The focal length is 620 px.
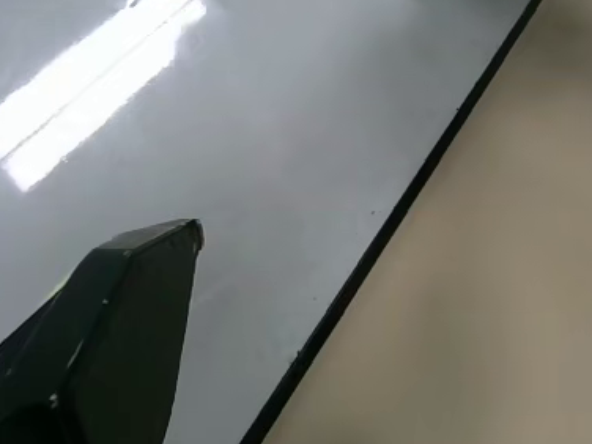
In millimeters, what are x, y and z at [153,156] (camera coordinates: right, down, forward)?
(-34, -16, 155)

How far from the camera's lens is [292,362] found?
0.162 metres

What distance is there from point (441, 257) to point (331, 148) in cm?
4.9

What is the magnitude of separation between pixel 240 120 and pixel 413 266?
0.226 feet

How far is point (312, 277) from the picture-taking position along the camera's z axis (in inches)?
6.71

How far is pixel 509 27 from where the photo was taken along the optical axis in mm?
239

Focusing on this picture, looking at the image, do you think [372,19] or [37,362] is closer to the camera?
[37,362]

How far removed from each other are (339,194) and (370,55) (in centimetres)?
5.1

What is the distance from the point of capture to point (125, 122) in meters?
0.153

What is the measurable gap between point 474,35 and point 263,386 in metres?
0.152

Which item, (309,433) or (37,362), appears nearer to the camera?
(37,362)

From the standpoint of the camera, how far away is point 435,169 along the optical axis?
21.2 centimetres

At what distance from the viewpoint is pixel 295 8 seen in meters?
0.187

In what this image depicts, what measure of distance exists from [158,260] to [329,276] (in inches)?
3.66

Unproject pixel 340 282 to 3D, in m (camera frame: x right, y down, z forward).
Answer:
(0.013, 0.017, 0.175)

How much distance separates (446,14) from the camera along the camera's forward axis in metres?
0.222

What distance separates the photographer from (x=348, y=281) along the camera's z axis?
17.7cm

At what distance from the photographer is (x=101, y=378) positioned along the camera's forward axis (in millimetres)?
68

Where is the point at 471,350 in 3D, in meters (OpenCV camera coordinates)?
(0.049, 0.036, 0.172)

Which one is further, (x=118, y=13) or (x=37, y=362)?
(x=118, y=13)

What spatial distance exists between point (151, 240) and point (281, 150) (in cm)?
9.2
